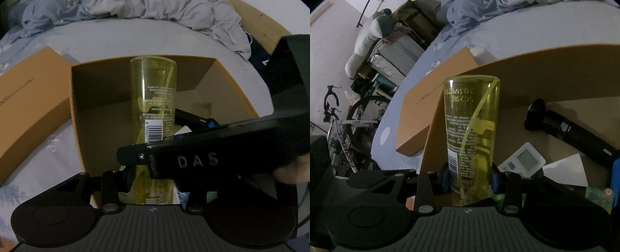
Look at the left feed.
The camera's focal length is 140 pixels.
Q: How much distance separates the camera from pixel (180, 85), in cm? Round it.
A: Roughly 31 cm.
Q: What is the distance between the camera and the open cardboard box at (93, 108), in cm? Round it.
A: Roughly 26 cm.
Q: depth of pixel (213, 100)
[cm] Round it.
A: Roughly 31 cm.
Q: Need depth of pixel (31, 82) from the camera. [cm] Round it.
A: Roughly 21 cm.
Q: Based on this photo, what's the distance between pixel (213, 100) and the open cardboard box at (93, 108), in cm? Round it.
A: Roughly 26 cm.
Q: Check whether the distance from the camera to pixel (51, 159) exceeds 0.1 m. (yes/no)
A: Yes.
